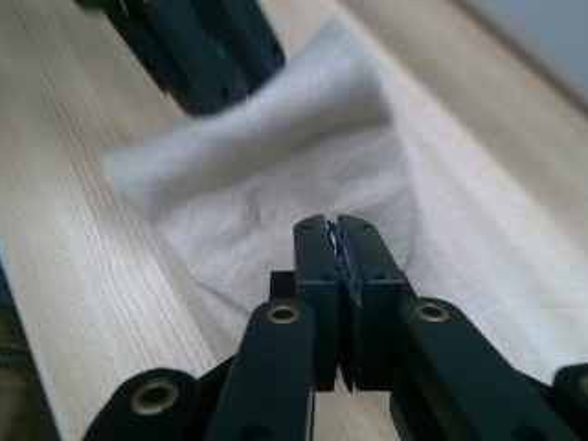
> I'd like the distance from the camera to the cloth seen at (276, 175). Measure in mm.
128 mm
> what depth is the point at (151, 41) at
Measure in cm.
10.4 cm
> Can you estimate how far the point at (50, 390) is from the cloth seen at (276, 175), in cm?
9.9 cm
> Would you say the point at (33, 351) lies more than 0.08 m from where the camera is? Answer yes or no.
yes
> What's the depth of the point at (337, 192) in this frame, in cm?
12.6 cm
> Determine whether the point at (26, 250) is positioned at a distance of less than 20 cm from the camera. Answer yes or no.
yes
